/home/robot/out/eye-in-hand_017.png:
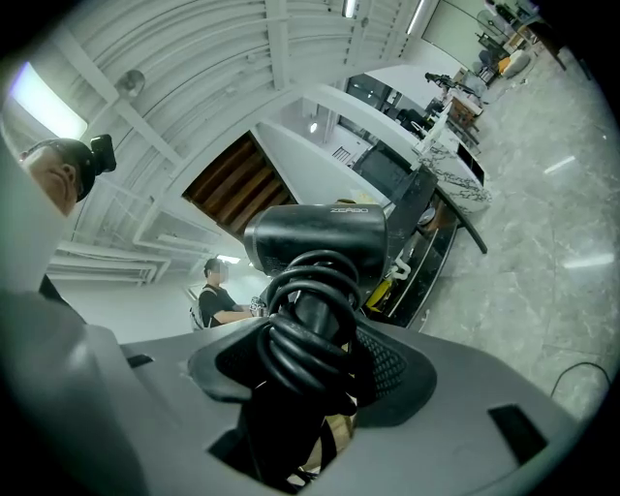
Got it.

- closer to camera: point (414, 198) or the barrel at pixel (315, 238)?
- The barrel at pixel (315, 238).
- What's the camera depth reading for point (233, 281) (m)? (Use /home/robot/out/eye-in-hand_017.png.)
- 3.79 meters.
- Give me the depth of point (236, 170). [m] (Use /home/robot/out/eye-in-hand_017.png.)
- 1.89 meters.
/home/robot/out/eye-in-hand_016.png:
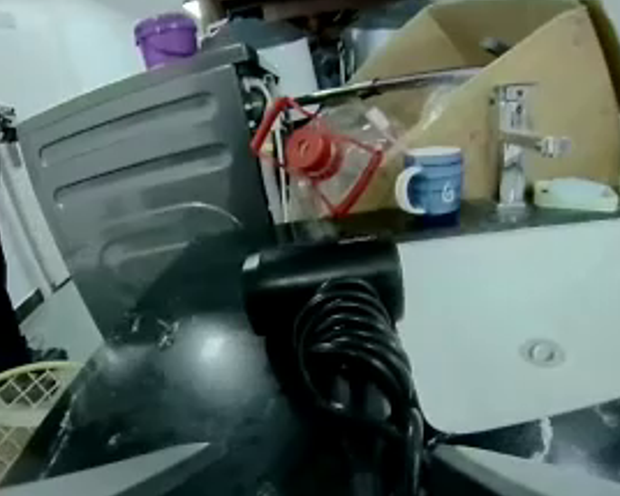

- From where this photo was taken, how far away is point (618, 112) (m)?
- 0.42 meters.
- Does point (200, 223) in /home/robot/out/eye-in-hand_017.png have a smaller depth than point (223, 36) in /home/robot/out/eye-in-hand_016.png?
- No.
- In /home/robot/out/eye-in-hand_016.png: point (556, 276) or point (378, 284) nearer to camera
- Point (378, 284).
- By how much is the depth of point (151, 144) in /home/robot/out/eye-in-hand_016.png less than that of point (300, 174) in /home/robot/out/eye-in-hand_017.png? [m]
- 1.44 meters.
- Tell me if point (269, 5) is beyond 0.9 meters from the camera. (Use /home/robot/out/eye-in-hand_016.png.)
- Yes.
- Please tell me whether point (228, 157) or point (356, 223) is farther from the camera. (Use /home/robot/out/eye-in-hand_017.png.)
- Point (228, 157).
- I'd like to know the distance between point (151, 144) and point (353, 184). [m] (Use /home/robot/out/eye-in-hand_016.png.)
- 0.40 meters.
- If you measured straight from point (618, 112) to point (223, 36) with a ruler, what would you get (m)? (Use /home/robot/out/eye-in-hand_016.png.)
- 1.22 meters.
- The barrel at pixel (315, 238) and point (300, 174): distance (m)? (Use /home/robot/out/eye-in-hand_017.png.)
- 2.25 meters.
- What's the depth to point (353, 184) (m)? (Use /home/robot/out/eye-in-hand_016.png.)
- 0.51 meters.
